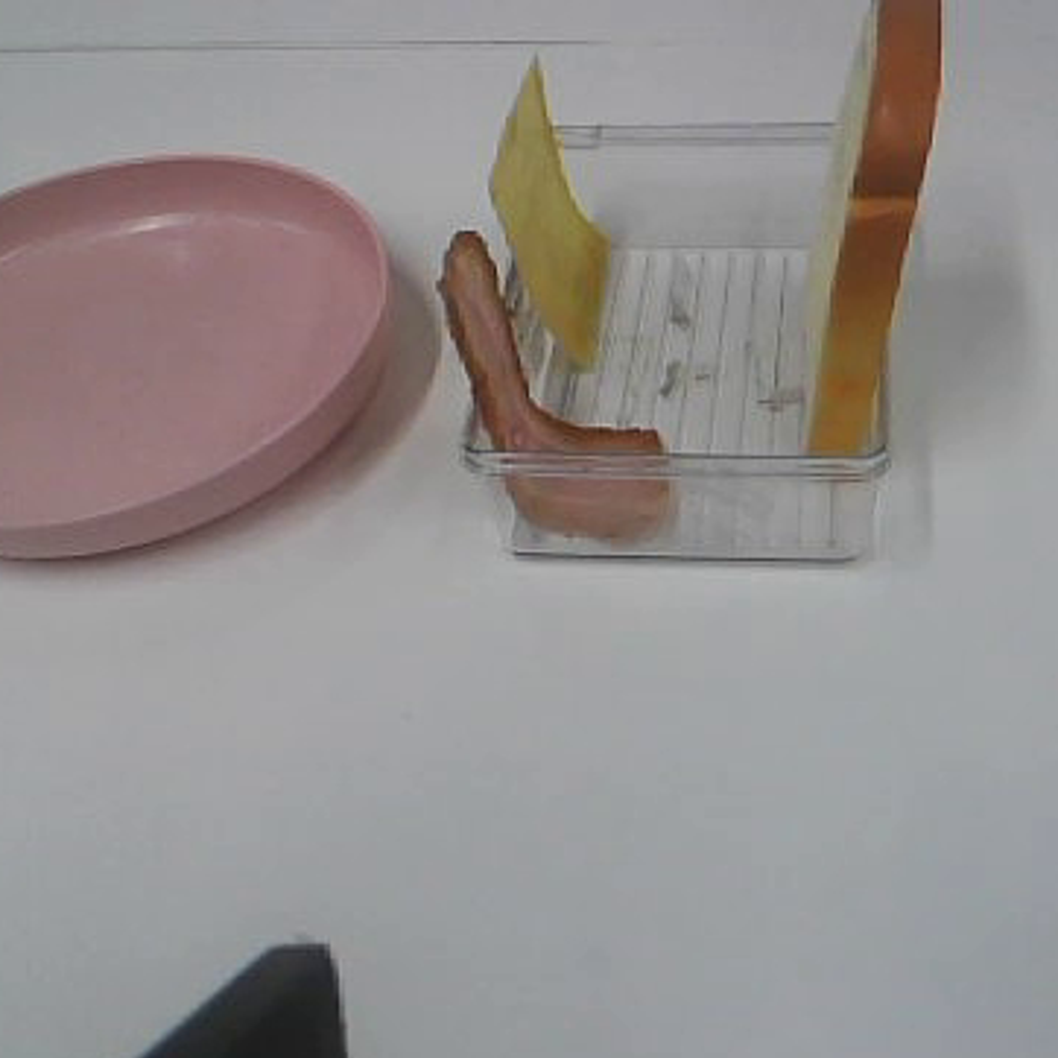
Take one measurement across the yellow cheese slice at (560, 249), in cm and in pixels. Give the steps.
Physical span: about 8.9 cm
Opposite edges: (509, 115), (598, 347)
Apparent span = sqrt((598 - 509)^2 + (347 - 115)^2) = 248 px
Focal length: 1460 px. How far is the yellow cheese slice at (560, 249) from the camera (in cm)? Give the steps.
Distance from the camera = focal length * physical span / apparent span = 1460 * 8.9 / 248 = 52.4 cm
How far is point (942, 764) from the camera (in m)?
0.420
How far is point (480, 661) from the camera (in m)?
0.455
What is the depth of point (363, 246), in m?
0.555
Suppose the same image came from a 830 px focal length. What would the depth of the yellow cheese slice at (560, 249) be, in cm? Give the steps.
Distance from the camera = focal length * physical span / apparent span = 830 * 8.9 / 248 = 29.8 cm
